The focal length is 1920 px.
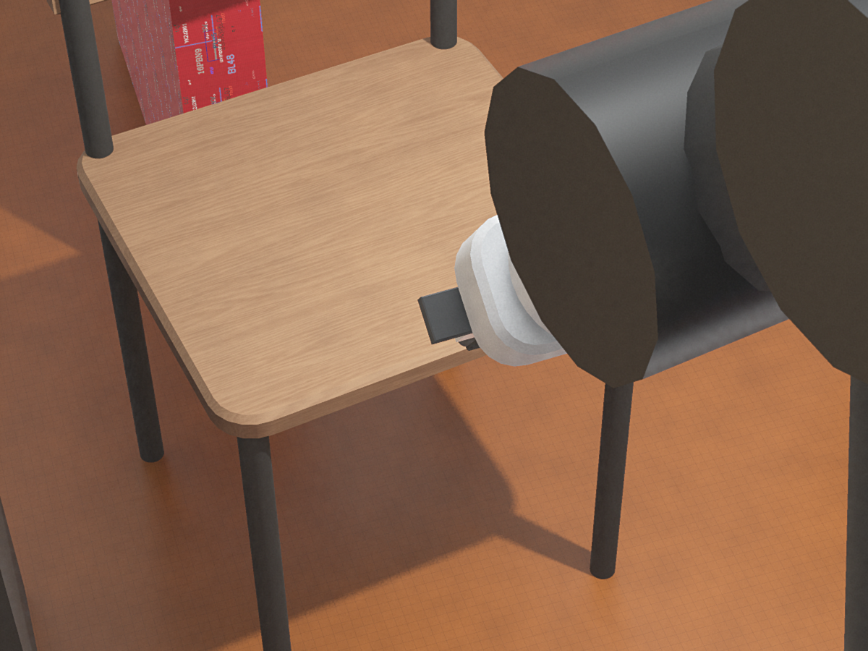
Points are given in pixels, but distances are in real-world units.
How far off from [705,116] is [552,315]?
97 millimetres

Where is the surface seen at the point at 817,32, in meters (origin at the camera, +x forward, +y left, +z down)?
(0.406, -0.081, -0.062)

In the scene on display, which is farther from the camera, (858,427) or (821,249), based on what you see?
(858,427)

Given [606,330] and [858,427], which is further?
[606,330]

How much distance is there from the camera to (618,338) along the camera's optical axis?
1.758 ft

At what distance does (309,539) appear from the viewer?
2131 millimetres

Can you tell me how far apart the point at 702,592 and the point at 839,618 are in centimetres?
14.7

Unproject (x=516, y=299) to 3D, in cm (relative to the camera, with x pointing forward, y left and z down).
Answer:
(66.1, -2.8, -0.9)

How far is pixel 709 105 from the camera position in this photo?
19.60 inches

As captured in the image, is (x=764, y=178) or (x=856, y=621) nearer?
(x=764, y=178)

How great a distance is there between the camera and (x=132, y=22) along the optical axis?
2.480 metres

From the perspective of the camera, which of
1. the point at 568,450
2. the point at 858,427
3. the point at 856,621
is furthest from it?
the point at 568,450

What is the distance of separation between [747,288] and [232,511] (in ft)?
5.526

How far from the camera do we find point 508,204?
0.574 meters

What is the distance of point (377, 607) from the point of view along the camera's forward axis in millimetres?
2066

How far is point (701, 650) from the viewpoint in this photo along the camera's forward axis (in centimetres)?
202.4

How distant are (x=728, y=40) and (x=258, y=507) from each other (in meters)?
1.330

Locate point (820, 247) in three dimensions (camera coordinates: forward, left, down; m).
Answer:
(0.435, -0.088, -0.018)

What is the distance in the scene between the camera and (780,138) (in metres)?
0.434

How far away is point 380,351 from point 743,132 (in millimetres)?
1257

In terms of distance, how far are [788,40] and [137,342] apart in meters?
1.703

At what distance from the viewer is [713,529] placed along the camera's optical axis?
2.137 metres

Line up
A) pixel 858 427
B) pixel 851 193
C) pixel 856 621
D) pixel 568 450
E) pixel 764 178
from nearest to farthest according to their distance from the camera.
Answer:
1. pixel 851 193
2. pixel 764 178
3. pixel 858 427
4. pixel 856 621
5. pixel 568 450
